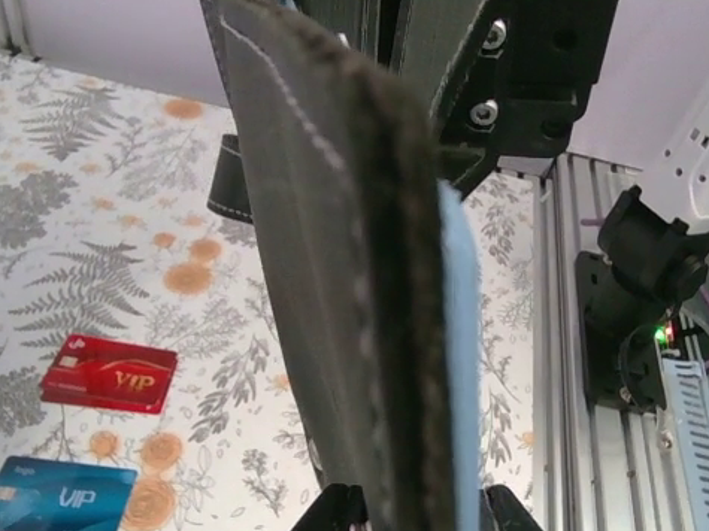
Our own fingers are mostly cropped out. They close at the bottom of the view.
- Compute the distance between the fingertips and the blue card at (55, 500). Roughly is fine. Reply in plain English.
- 40 cm from the fingertips.
